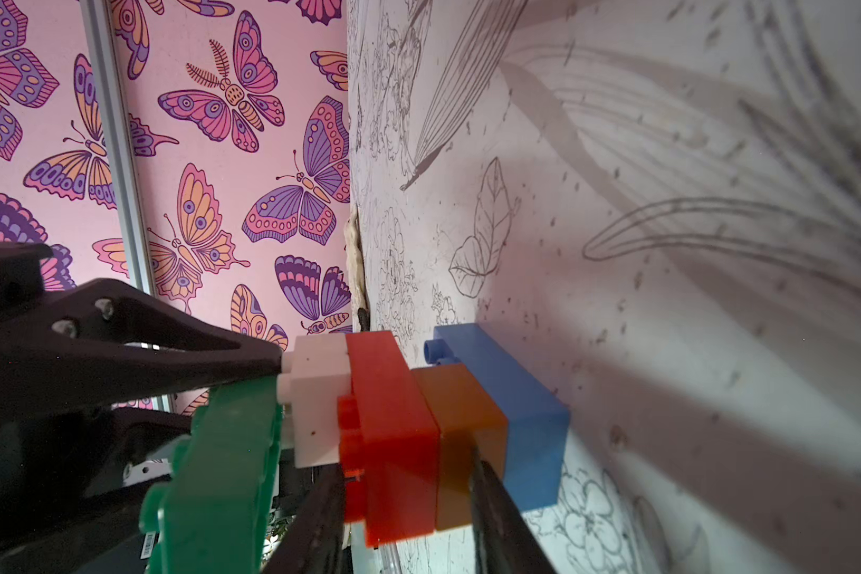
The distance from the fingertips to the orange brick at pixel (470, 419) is 2 centimeters.
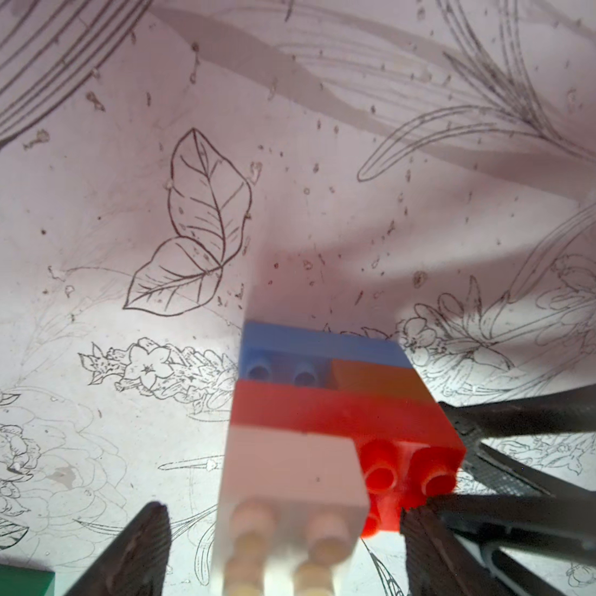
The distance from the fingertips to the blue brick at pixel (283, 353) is 5 centimeters.
